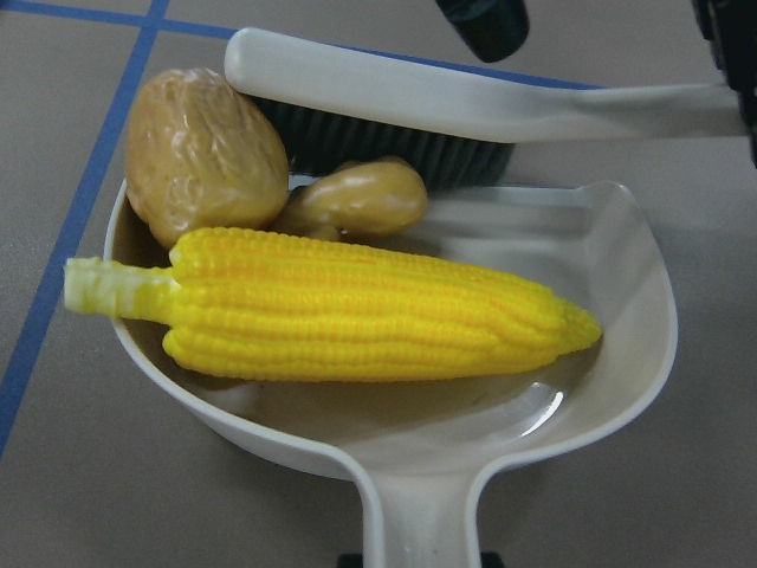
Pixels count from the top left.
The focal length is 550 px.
(1) I'm curious how wide the yellow corn cob at (355, 308) is. (Unit: cm)
Solution: Something like 4.9 cm.
(2) Out of the brown-orange oval potato at (201, 155) and the knobby tan-orange ginger root at (355, 199), which is closer in?
Solution: The brown-orange oval potato is the nearer one.
(3) camera to the beige-grey plastic dustpan at (568, 355) distance pls
(Unit: cm)
Solution: It's roughly 24.9 cm from the lens.
(4) Let me know the depth of the yellow corn cob at (355, 308). (Unit: cm)
Solution: It's about 18.9 cm away.
